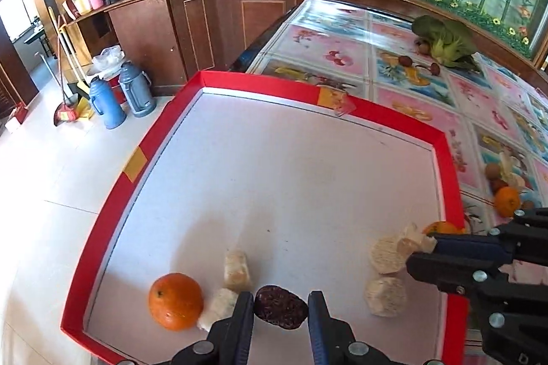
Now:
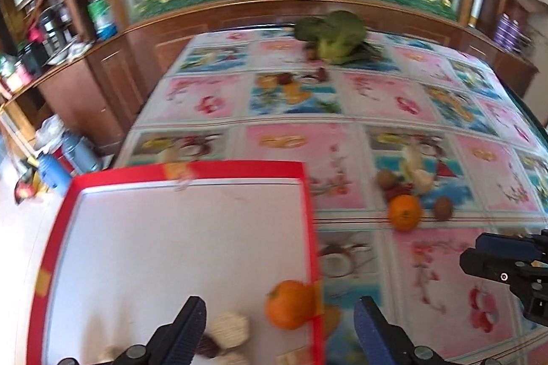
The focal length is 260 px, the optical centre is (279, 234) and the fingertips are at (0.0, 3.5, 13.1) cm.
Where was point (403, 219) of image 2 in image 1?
[509, 206]
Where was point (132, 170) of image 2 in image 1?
[276, 83]
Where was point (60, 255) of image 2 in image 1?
[163, 144]
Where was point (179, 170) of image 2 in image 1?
[335, 98]
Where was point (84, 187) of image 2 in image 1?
[205, 86]
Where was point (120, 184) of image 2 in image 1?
[256, 93]
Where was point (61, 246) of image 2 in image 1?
[168, 135]
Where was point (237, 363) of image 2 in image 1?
[394, 288]
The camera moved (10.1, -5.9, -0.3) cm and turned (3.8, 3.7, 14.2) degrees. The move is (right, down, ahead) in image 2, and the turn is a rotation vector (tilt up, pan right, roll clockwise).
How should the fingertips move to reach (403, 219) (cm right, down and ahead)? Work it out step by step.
In image 1: (509, 206)
Lens distortion: too large to triangulate
Depth ≈ 20.5 cm
Right of the camera ≈ 10.7 cm
Down from the camera ≈ -1.3 cm
Offset = (right, down, depth) − fingertips = (10.7, -1.3, 20.5) − (0.0, 3.5, 13.1) = (10.7, -4.8, 7.4) cm
Between the fingers? no
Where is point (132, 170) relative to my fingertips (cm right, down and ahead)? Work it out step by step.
In image 1: (276, 83)
Lens distortion: too large to triangulate
Depth ≈ 22.7 cm
Right of the camera ≈ -14.8 cm
Down from the camera ≈ -6.5 cm
Offset = (right, down, depth) − fingertips = (-14.8, -6.5, 22.7) − (0.0, 3.5, 13.1) = (-14.8, -10.0, 9.6) cm
Between the fingers? no
